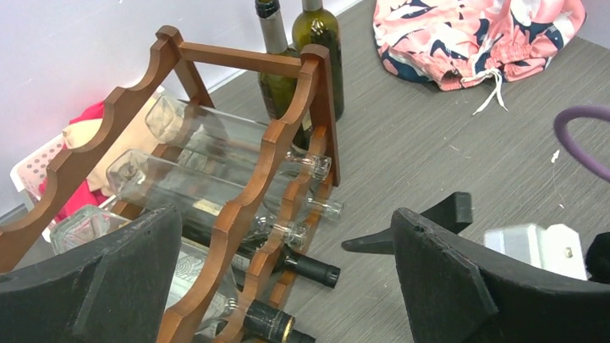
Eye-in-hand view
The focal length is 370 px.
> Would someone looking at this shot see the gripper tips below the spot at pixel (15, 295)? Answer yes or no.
No.
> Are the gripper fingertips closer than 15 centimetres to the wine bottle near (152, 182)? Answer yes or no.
No.
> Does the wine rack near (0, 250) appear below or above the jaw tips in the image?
Below.
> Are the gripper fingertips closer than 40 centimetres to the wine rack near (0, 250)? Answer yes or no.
Yes.
